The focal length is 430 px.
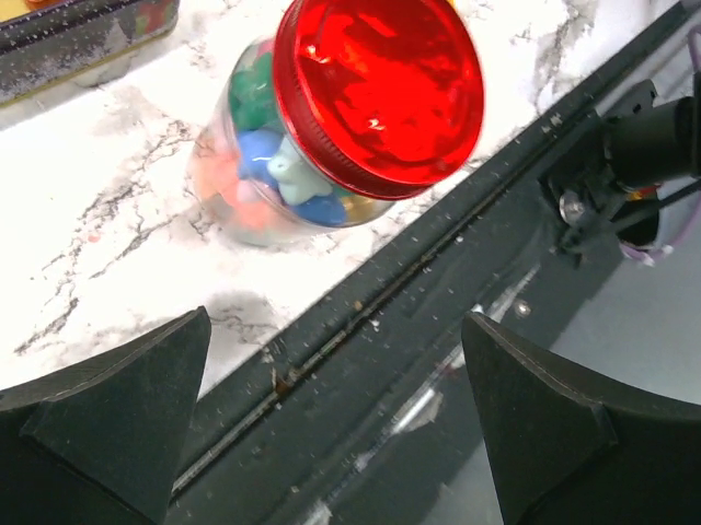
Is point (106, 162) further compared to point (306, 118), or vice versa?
point (106, 162)

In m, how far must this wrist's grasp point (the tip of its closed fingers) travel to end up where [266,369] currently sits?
0.10

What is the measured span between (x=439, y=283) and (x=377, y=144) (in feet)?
0.62

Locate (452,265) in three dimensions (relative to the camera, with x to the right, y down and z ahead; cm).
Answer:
(6.8, -0.2, 29.5)

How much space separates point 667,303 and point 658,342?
0.04 m

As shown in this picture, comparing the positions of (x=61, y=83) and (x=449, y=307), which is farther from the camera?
(x=449, y=307)

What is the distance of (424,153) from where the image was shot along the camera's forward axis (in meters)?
0.12

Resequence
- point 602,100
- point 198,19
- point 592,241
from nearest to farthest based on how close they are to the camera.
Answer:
point 198,19, point 592,241, point 602,100

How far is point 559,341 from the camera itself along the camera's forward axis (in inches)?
13.37

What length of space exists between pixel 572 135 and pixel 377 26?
1.038 feet

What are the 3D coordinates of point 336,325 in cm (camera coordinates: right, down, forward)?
(-1.0, 3.4, 25.3)

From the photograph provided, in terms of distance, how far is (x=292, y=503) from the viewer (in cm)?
23.1

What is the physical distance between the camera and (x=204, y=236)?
0.706 ft

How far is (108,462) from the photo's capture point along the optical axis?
0.09m

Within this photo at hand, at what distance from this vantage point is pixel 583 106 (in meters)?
0.39

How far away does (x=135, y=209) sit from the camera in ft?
0.66

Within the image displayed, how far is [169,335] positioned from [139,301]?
9.6 centimetres

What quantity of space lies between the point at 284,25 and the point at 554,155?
312mm

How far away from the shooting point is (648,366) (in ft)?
1.32

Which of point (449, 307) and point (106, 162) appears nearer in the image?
point (106, 162)

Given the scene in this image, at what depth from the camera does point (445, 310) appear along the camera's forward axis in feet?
0.95

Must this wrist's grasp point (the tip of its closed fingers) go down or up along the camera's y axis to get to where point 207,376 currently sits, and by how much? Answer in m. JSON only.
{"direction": "down", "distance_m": 0.035}

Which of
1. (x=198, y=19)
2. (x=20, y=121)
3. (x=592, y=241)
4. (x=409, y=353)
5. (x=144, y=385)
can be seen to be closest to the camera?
(x=144, y=385)

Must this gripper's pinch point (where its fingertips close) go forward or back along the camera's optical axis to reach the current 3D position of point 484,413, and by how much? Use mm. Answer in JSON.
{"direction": "back", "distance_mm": 25}

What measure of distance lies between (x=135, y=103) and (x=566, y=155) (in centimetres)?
31.9

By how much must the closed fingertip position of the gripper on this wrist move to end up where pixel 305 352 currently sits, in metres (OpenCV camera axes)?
(-0.021, 0.029, 0.094)

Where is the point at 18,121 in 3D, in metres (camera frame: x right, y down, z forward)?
(-0.143, -0.062, 0.180)
